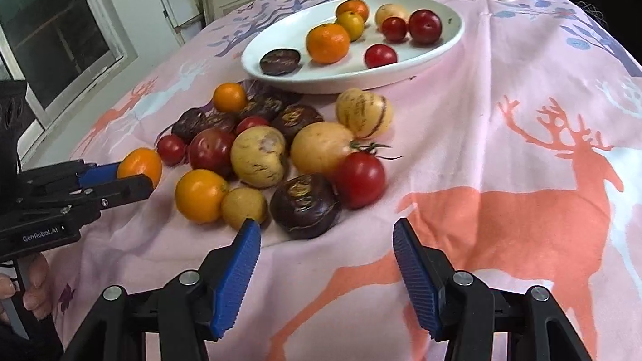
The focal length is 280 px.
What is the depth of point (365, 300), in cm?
11.8
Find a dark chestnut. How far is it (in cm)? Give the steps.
Position in the image: (303, 206)
Endpoints: (274, 221), (334, 194)
Apparent span = √((334 - 274)² + (221 - 194)²) = 66 px
Actual span ≈ 3.7 cm
Depth = focal length · actual span / apparent span = 280 · 3.7 / 66 = 15.7 cm
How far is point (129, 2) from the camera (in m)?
1.011
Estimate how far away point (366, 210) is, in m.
0.155
